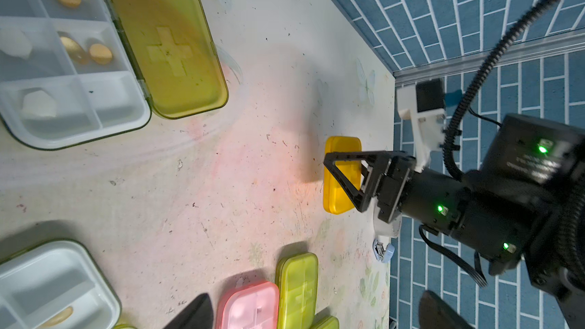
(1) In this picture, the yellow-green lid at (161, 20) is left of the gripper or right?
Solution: left
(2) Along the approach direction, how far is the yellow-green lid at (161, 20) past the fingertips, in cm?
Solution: 15.7 centimetres
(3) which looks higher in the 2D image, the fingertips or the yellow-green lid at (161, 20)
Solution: the yellow-green lid at (161, 20)
